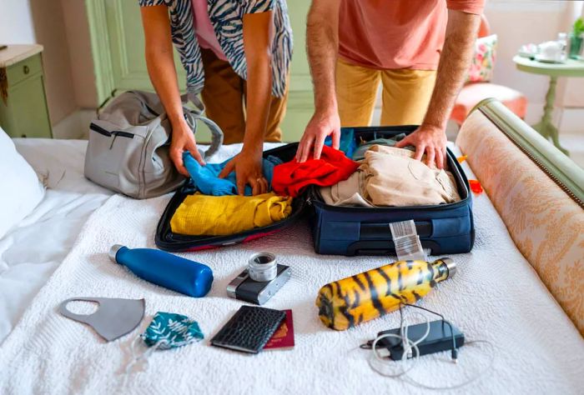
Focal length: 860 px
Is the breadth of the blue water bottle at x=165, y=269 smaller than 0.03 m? nope
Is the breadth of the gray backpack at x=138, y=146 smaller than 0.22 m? nope
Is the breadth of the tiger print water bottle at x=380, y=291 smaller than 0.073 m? nope
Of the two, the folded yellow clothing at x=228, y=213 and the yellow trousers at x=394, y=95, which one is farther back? yellow trousers
